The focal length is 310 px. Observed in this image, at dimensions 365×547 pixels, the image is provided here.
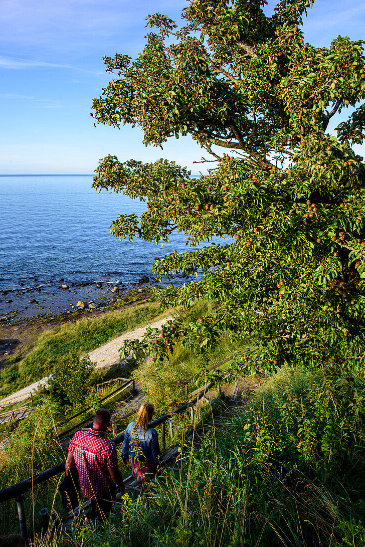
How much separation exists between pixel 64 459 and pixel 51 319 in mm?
26045

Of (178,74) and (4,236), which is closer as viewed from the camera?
(178,74)

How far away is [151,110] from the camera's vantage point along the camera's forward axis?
644 cm

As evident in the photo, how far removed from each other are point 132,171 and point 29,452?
8041 mm

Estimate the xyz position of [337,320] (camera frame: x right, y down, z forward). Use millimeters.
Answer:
(2811, 849, 5673)

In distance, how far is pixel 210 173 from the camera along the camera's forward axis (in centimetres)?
624

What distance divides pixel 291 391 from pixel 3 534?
5.42m

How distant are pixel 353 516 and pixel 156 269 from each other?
487 cm

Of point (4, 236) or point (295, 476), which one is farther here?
point (4, 236)

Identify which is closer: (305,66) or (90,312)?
(305,66)

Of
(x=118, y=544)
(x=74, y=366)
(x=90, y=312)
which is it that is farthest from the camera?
(x=90, y=312)

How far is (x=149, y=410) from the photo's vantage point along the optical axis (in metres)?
4.67

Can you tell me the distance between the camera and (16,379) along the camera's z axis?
21.2m

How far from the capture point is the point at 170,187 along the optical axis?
6.29m

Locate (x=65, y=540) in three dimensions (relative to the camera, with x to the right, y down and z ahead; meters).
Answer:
(-1.21, 2.78, 3.25)

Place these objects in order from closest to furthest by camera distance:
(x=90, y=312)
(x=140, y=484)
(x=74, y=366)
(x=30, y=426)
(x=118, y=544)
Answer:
(x=118, y=544) → (x=140, y=484) → (x=30, y=426) → (x=74, y=366) → (x=90, y=312)

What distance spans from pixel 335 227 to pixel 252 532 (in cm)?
422

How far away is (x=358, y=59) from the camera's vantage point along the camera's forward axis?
16.0 feet

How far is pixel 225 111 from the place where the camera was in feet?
22.5

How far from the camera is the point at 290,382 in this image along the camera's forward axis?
7.49 m

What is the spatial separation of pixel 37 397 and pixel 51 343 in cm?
1242

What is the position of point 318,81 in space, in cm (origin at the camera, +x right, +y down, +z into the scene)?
(233, -329, 535)

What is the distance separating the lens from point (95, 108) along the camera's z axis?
7212mm
